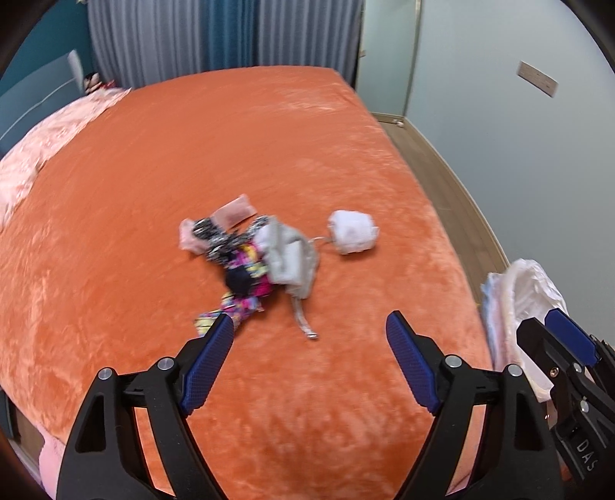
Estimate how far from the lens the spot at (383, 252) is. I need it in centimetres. Depth: 32.8 centimetres.
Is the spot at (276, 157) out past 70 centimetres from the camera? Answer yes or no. no
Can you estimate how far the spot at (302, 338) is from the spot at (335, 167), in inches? They're about 13.0 inches apart.
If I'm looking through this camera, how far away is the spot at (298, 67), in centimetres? The depth is 108.4 centimetres.
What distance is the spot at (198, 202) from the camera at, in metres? 0.370 metres, roughly.
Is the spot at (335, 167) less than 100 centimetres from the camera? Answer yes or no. yes
